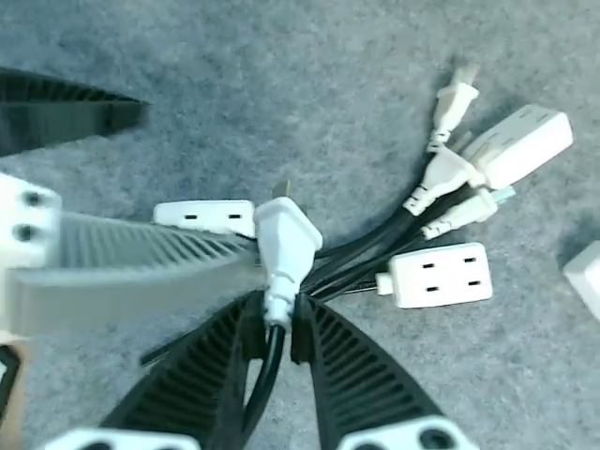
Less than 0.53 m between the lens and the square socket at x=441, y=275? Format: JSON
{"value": true}
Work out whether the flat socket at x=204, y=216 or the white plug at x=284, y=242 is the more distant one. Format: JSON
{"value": "flat socket"}
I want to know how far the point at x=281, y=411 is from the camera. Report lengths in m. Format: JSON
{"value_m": 0.23}
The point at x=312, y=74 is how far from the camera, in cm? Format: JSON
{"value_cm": 25}
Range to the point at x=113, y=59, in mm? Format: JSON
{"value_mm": 249}
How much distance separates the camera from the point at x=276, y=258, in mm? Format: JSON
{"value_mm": 134}
